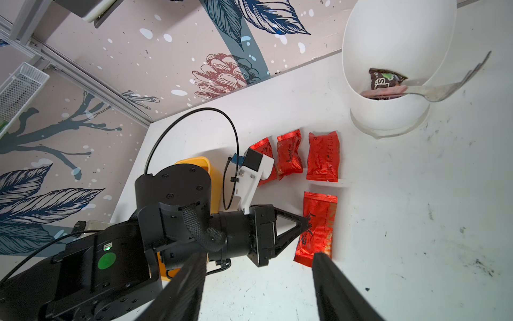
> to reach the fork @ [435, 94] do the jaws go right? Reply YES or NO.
YES
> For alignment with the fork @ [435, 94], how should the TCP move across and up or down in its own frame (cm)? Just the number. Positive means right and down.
[18.9, -6.0]
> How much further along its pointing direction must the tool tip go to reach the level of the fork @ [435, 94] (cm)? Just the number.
13.9
